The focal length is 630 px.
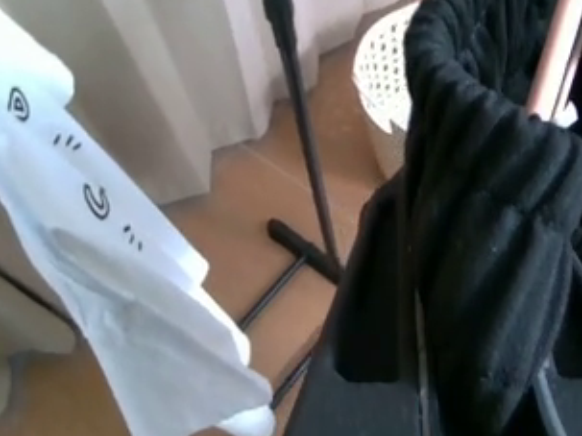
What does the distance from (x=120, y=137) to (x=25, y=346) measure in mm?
504

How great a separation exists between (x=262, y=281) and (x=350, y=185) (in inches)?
12.63

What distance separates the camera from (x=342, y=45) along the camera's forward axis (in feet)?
5.71

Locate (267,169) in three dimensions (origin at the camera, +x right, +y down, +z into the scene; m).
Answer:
(-0.049, -0.124, 1.632)

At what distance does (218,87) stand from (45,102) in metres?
0.83

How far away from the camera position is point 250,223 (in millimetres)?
1562

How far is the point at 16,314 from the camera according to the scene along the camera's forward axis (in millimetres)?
1295

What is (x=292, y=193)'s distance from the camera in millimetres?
1583

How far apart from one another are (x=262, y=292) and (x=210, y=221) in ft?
0.79

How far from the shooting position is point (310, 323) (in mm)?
1409

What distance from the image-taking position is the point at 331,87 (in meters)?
1.73

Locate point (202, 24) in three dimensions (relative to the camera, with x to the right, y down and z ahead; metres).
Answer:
(-0.165, -0.383, 1.279)

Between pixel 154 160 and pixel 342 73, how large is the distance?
60.1 cm

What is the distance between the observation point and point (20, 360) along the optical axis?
151.4 centimetres

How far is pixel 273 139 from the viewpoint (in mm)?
1678

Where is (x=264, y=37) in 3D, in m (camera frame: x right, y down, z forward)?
(-0.052, -0.408, 1.442)

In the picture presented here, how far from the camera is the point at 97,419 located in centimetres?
141.1
